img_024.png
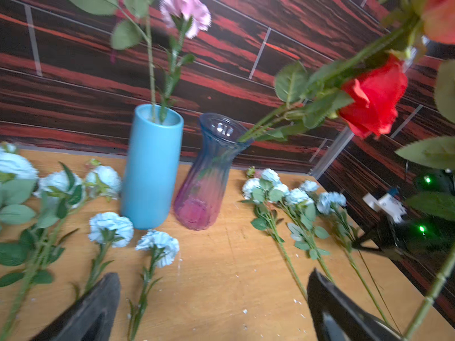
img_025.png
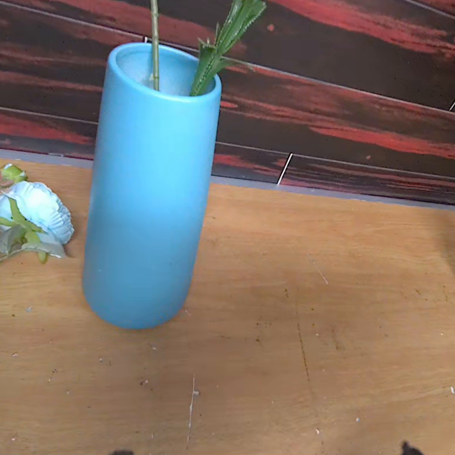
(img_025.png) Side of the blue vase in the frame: left.
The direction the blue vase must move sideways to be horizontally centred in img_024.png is right.
